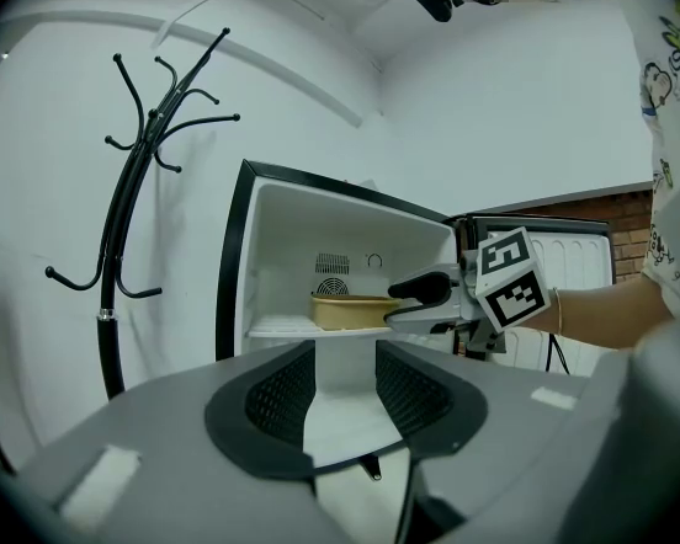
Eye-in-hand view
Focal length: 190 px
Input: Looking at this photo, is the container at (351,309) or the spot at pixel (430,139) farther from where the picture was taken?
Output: the spot at pixel (430,139)
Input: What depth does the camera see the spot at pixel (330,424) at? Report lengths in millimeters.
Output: 318 millimeters
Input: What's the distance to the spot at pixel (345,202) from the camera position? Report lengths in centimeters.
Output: 25.6 centimeters
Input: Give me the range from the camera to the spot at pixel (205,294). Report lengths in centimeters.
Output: 52.2 centimeters
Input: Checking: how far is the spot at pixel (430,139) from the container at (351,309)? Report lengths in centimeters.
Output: 102.7 centimeters
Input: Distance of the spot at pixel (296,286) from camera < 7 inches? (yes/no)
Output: no
